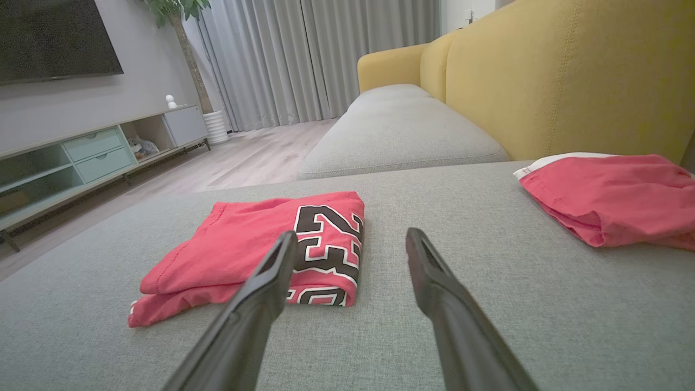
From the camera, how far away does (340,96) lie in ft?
11.71

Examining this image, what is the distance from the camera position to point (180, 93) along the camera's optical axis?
3012mm

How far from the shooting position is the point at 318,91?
357.4 cm

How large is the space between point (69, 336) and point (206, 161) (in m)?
2.57

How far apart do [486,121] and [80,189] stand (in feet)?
7.69

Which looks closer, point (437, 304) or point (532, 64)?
point (437, 304)

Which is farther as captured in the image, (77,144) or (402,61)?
(402,61)

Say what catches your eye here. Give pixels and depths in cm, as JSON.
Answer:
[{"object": "garment", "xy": [244, 245], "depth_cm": 24.7}]

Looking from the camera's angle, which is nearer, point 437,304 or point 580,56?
point 437,304

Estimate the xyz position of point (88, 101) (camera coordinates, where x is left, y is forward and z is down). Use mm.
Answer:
(2060, 2024, -917)

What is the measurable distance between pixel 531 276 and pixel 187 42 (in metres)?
3.75

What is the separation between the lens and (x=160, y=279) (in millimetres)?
237

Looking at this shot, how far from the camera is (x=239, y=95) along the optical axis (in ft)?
12.17

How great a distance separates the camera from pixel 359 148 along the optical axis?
0.72 meters

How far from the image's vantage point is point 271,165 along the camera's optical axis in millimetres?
2056

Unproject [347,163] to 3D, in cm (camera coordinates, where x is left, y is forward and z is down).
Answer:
(0.2, 67.3, -13.4)

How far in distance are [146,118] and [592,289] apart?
10.242ft

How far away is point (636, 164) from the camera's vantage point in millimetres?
286
